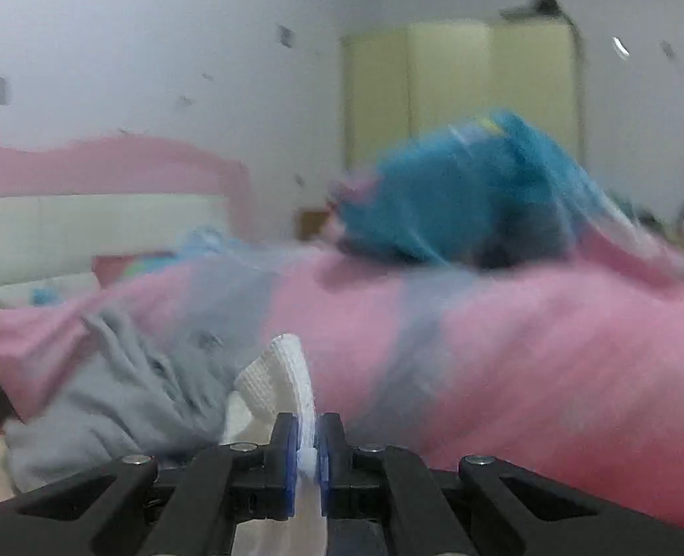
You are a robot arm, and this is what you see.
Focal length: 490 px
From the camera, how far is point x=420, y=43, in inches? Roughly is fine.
Looking through the camera, point x=420, y=43 is about 74 in away.
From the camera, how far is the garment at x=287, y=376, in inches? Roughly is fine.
Looking through the camera, the garment at x=287, y=376 is about 6 in away.
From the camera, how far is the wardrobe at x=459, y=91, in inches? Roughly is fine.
Looking through the camera, the wardrobe at x=459, y=91 is about 73 in away.
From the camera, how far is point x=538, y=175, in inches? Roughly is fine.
Looking through the camera, point x=538, y=175 is about 26 in away.
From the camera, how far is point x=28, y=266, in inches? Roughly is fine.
Looking through the camera, point x=28, y=266 is about 37 in away.
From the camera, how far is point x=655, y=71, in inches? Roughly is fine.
Looking through the camera, point x=655, y=71 is about 69 in away.
